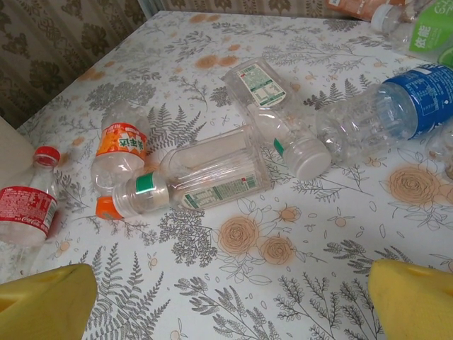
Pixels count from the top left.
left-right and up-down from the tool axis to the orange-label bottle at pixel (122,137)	12.7 cm left and 3.4 cm down
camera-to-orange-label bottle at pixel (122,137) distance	33.2 cm
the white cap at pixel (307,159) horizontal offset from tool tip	7.3 cm right
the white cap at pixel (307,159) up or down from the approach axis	down
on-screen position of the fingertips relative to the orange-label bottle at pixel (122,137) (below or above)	below
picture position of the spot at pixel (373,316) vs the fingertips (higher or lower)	lower
